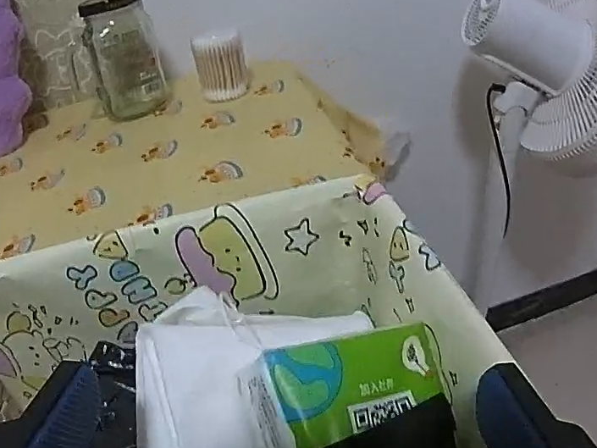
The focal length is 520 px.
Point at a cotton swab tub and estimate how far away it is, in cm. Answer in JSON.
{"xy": [219, 63], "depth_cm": 54.5}
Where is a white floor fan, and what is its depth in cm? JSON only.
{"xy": [579, 67], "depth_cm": 55.1}
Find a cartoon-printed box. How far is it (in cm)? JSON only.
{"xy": [139, 262], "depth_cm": 19.2}
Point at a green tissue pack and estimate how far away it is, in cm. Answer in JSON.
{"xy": [359, 406], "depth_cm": 12.6}
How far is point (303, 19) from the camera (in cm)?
65.9
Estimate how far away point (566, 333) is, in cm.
110.8
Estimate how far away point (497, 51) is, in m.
0.56
